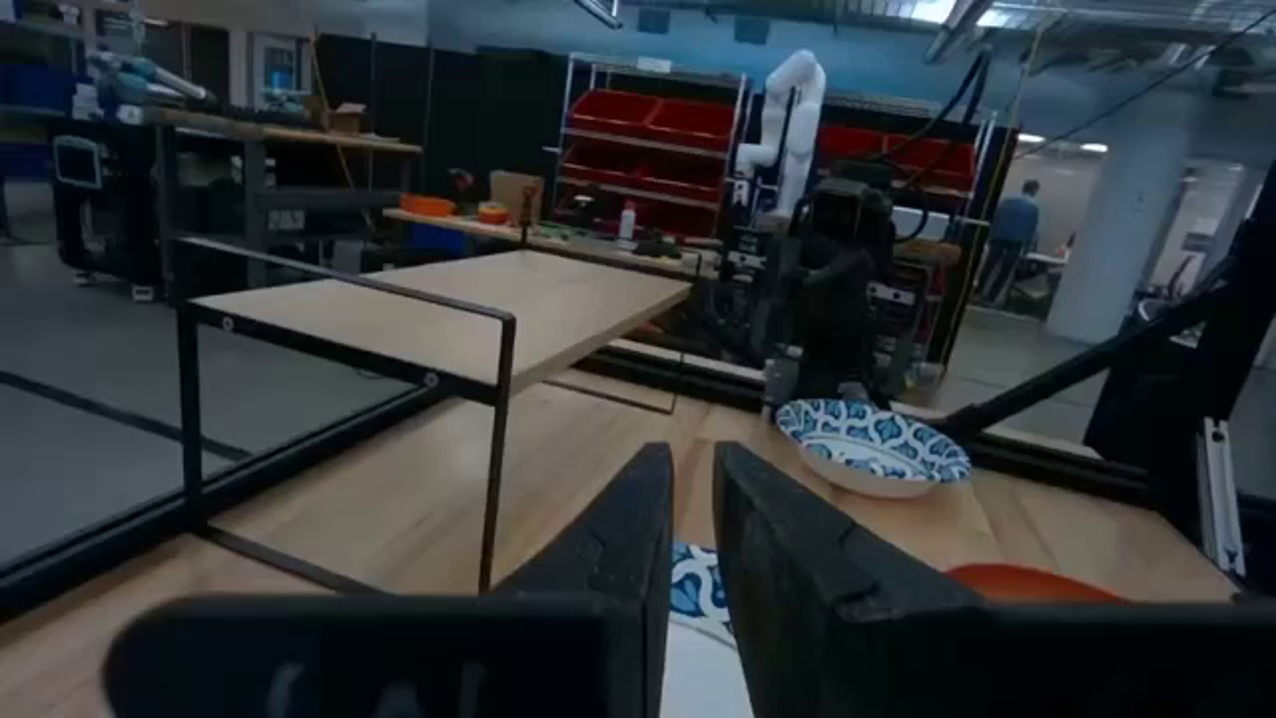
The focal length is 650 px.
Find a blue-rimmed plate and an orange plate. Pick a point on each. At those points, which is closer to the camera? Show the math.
Blue-rimmed plate: pixel (870, 449), depth ≈ 66.1 cm
Orange plate: pixel (1011, 585), depth ≈ 48.1 cm
Comparison: 48.1 < 66.1
Closer to the camera: orange plate
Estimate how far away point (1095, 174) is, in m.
3.942
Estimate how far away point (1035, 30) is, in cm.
386.3
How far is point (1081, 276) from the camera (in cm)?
402.7
